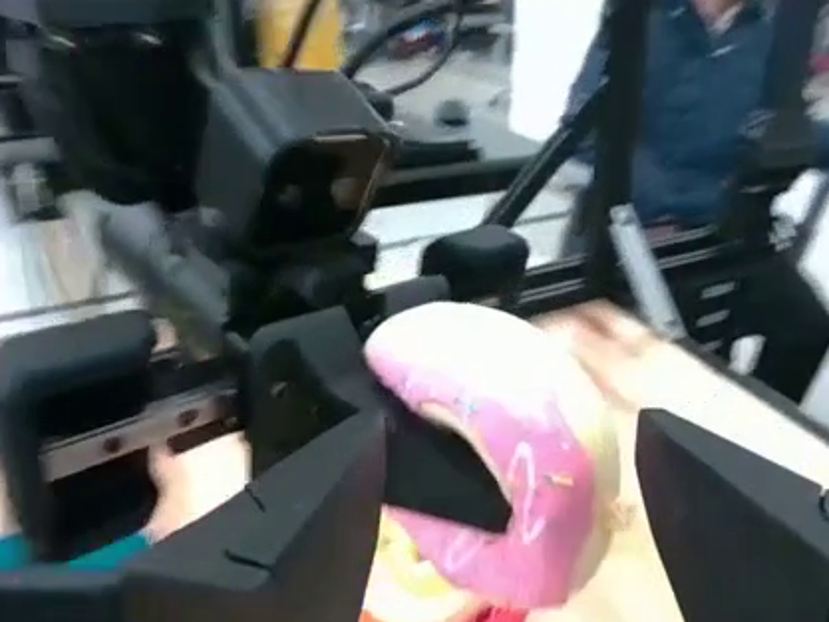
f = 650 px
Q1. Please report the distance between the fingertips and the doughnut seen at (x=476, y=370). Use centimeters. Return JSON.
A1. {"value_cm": 4.3}

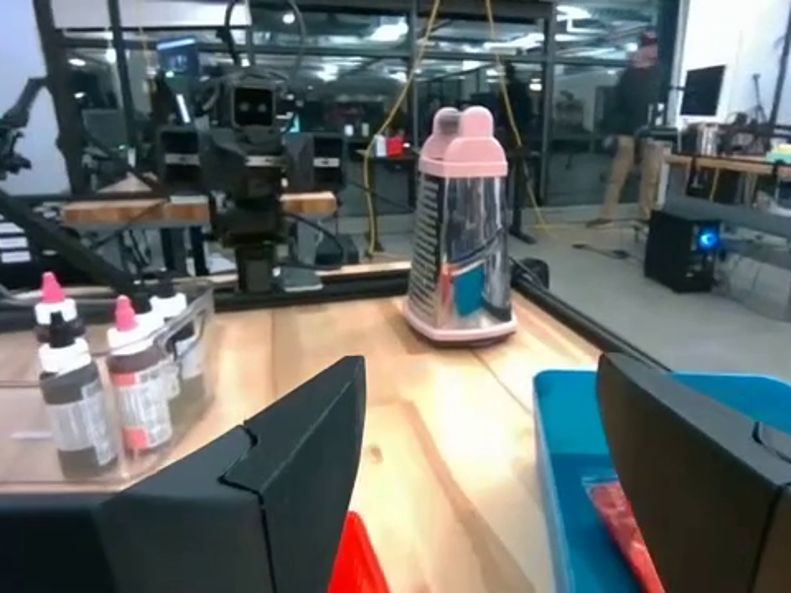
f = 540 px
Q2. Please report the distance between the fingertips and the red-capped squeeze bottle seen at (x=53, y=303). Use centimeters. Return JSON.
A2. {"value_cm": 40.4}

